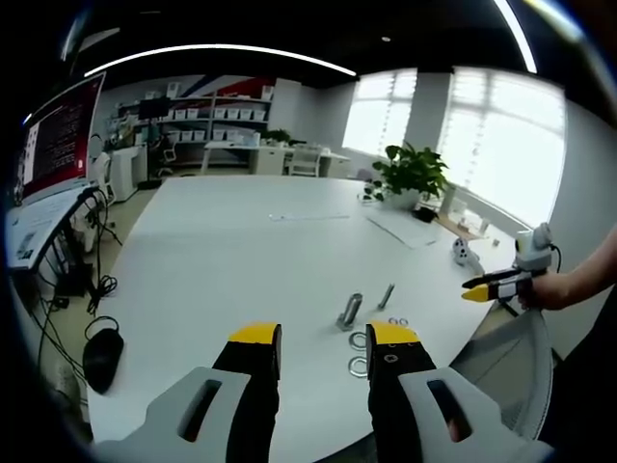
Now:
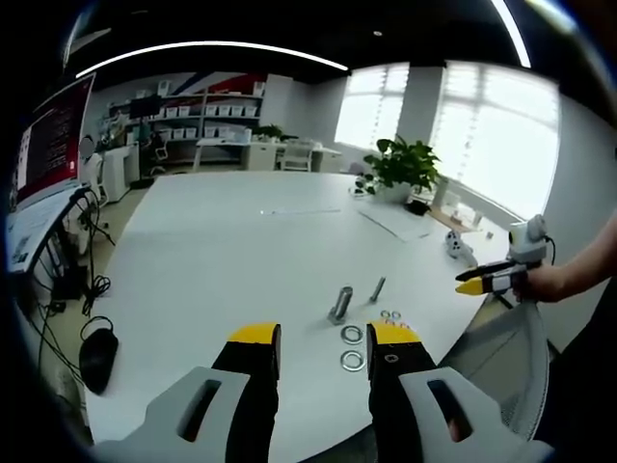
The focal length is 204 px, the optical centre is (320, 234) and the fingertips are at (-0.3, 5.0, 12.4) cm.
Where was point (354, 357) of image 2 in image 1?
[362, 363]
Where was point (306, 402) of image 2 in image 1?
[310, 405]
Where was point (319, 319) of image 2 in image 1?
[327, 325]
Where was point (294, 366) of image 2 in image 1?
[298, 369]
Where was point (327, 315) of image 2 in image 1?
[335, 321]
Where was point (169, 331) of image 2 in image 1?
[174, 333]
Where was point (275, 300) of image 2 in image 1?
[281, 304]
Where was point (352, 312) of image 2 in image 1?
[360, 318]
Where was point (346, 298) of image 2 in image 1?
[355, 305]
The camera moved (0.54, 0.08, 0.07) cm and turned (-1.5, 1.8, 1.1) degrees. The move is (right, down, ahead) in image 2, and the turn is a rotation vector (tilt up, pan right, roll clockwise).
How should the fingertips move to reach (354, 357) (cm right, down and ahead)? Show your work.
Same point in image 1: (362, 363)
Lens distortion: too large to triangulate
Estimated depth ≈ 25.4 cm
Right of the camera ≈ 5.0 cm
Down from the camera ≈ 17.9 cm
Offset = (right, down, depth) − fingertips = (5.0, 17.9, 25.4) − (-0.3, 5.0, 12.4) = (5.3, 12.9, 13.0) cm
Would closing now pinch that exact spot? no
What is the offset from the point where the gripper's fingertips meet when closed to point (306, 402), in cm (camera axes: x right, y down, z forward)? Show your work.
Same point in image 1: (310, 405)
Lens distortion: too large to triangulate
Estimated depth ≈ 18.3 cm
Right of the camera ≈ -1.7 cm
Down from the camera ≈ 20.4 cm
Offset = (right, down, depth) − fingertips = (-1.7, 20.4, 18.3) − (-0.3, 5.0, 12.4) = (-1.4, 15.4, 5.9) cm
Would closing now pinch that exact spot? no
